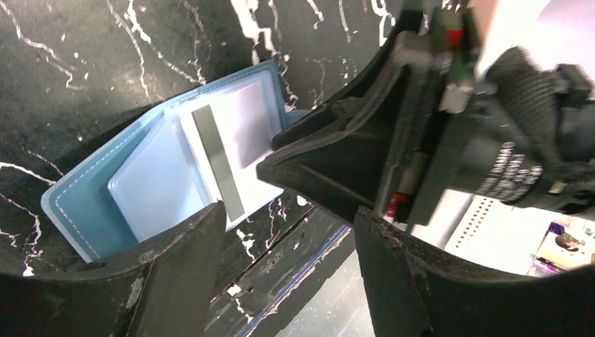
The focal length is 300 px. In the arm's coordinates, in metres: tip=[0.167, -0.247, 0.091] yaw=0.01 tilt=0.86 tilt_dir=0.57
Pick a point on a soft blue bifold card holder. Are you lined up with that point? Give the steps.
Soft blue bifold card holder: at (174, 165)
Where the gripper would land if lowered vertically: (215, 166)
Error right in the picture ~ -0.026 m
Error up in the picture ~ 0.009 m
Picture right, in the arm's axes = (cos(yaw), sin(yaw)) = (cos(0.01), sin(0.01)) = (1.000, 0.010)
Picture up, in the arm's axes = (-sin(yaw), cos(yaw)) = (-0.010, 1.000)
Move = error right * picture right + error up * picture up = -0.026 * (1.000, 0.010) + 0.009 * (-0.010, 1.000) = (-0.026, 0.009) m
Goal = tip + move = (0.167, -0.247) + (-0.026, 0.009) = (0.141, -0.238) m
Length of the move = sqrt((-0.026)**2 + 0.009**2) = 0.028 m
Lined up (within 0.02 m)? 0.028 >= 0.02, so no
